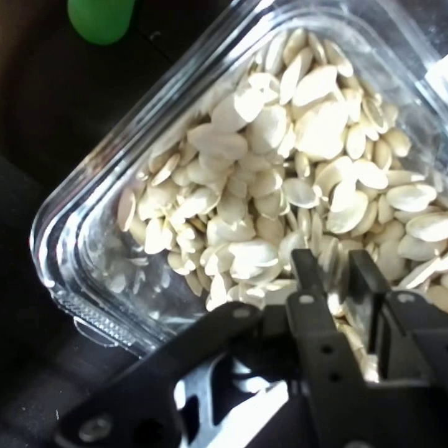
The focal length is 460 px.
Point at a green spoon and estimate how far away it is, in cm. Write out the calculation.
Pixel: (100, 17)
Edge pixels: (71, 22), (129, 22)
Size in pixels = 129 - 71 = 58 px
True size ≈ 2.1 cm
Depth = focal length * true size / size in pixels = 460 * 2.1 / 58 = 16.7 cm
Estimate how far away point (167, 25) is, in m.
0.181
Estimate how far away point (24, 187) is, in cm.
20.4
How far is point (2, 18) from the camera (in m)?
0.174
